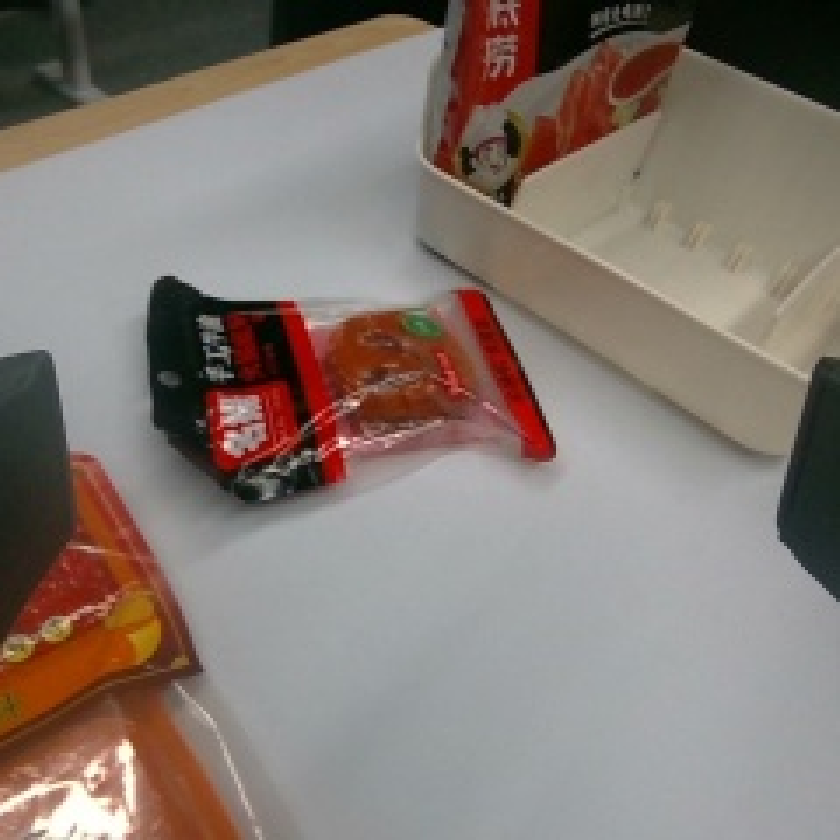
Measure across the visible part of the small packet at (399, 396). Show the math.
Physical size ≈ 15.0 cm
Edges: (152, 385), (537, 403)
Size in pixels = √((537 - 152)² + (403 - 385)²) = 385 px
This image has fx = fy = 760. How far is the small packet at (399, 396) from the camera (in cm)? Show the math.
Depth = focal length × physical size / size in pixels = 760 × 15.0 / 385 = 29.6 cm
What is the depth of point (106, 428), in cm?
29.1
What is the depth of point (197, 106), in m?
0.47
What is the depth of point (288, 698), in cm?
22.7
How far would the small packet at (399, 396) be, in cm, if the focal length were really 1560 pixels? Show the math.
Depth = focal length × physical size / size in pixels = 1560 × 15.0 / 385 = 60.8 cm
